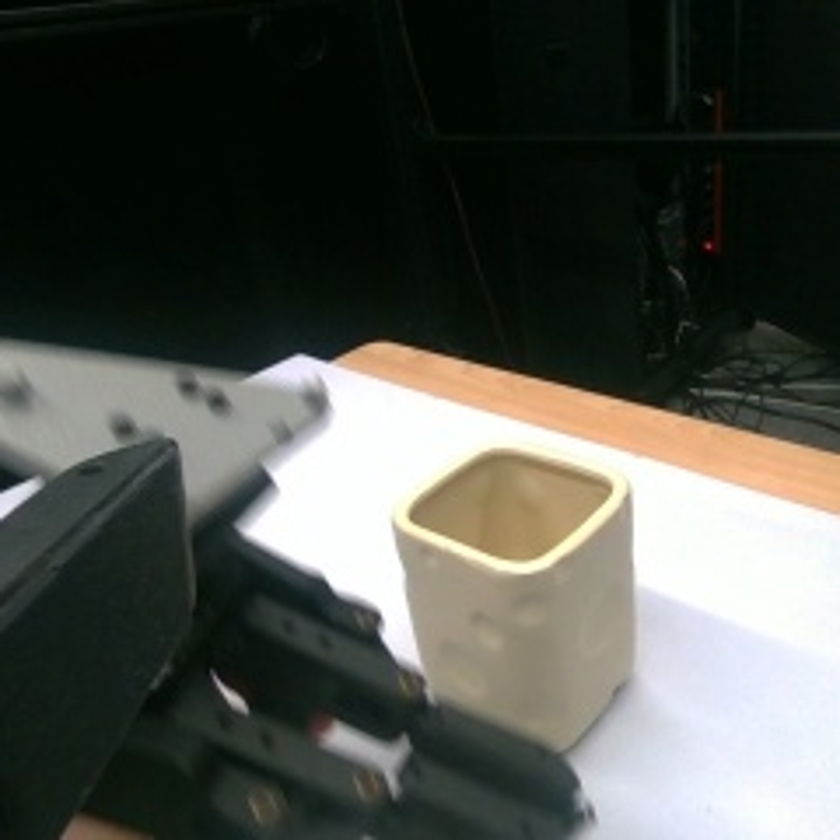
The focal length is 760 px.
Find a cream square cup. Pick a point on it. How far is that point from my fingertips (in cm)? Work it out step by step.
Where the fingertips would meet: at (508, 464), depth ≈ 11.2 cm
Cream square cup: at (512, 530), depth ≈ 37.3 cm
Ahead = object depth - fingertip depth = 37.3 - 11.2 = 26.1 cm
Right of the fingertips ≈ 2.3 cm
Down from the fingertips ≈ 4.8 cm
Total distance = sqrt(ahead^2 + right^2 + down^2) = sqrt(26.1^2 + 2.3^2 + 4.8^2) = 26.6 cm
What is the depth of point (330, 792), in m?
0.155
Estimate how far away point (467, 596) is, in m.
0.291
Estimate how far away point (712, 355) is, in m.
2.141
